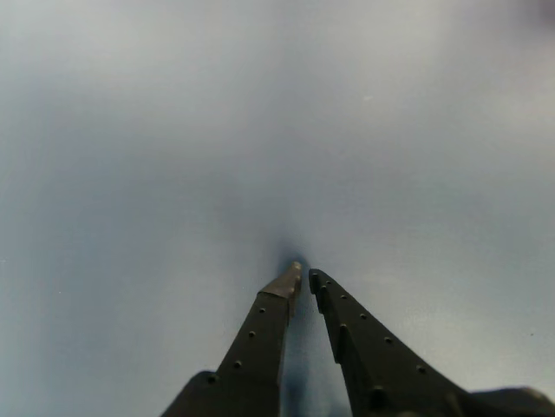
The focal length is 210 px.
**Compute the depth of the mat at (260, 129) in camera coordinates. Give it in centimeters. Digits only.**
13.4

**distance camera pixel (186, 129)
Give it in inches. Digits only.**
5.3

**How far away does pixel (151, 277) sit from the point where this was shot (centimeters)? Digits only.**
13.0

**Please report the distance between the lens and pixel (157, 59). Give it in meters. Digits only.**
0.140

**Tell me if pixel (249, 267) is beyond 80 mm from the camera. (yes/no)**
Yes.

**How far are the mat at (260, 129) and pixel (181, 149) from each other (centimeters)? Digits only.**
5.1

